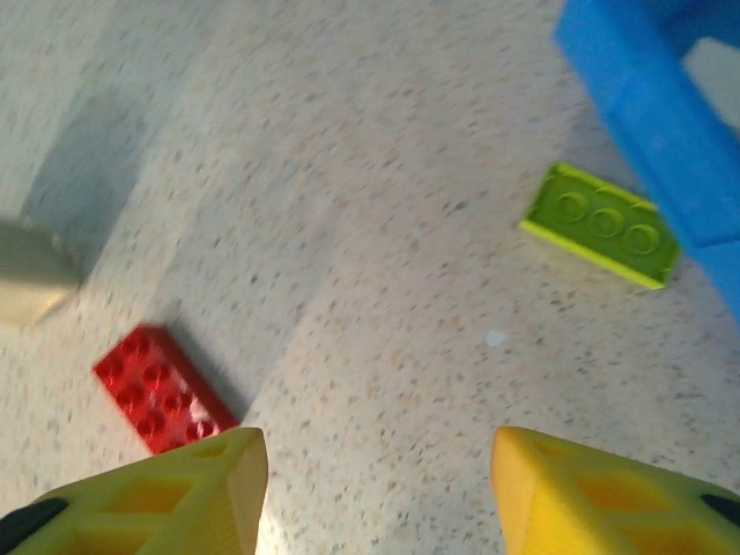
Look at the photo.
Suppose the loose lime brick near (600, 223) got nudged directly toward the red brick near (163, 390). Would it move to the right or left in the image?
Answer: Left.
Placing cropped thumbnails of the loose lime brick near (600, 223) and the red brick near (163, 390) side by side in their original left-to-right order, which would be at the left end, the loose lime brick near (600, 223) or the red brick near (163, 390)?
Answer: The red brick.
